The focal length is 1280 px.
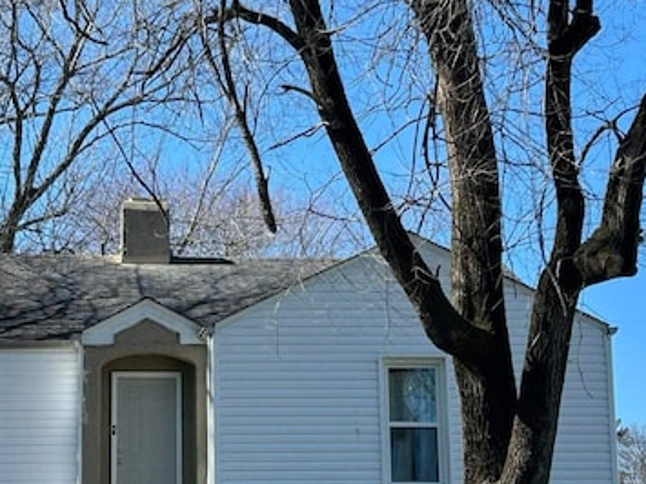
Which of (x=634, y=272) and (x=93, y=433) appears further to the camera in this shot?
(x=93, y=433)

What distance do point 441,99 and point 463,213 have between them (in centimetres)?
112

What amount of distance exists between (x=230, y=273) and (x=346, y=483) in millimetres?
4126

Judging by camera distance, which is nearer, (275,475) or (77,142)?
(275,475)

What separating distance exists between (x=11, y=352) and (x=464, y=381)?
26.3 ft

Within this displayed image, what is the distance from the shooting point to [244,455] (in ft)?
51.2

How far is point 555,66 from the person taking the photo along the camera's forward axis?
9.07 m

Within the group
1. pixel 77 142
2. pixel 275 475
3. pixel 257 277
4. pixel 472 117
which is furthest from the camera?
pixel 77 142

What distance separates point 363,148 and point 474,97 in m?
1.02

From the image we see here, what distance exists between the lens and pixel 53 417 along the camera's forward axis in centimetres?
1598

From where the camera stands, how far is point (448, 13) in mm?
8146

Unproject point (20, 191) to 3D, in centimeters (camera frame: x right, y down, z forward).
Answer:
(-615, -102, 2570)

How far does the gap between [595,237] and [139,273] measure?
34.1 feet

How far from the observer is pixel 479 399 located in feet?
31.9

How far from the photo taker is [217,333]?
51.9 feet

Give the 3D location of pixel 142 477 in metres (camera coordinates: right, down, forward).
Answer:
(-2.32, 3.04, 16.31)

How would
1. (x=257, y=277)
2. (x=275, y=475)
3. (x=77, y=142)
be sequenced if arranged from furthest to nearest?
(x=77, y=142)
(x=257, y=277)
(x=275, y=475)

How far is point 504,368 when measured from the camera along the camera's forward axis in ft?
32.1

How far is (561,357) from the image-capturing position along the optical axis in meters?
9.72

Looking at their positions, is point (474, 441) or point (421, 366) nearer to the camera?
point (474, 441)

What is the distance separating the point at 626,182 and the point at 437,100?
143cm

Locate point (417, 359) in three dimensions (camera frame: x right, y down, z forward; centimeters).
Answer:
(119, 149, 1625)

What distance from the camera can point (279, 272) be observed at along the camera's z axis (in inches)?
734
